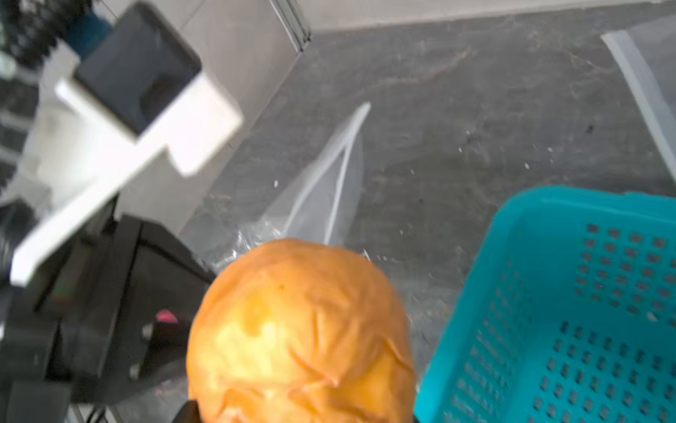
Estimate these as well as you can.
Calculate the distance from the point at (574, 268) to the point at (25, 73). Answer in centimeters.
33
Can you tell how far the point at (25, 73) is from the camera? Answer in centimeters.
9
Camera-to-point at (669, 268) range? Answer in centimeters.
24
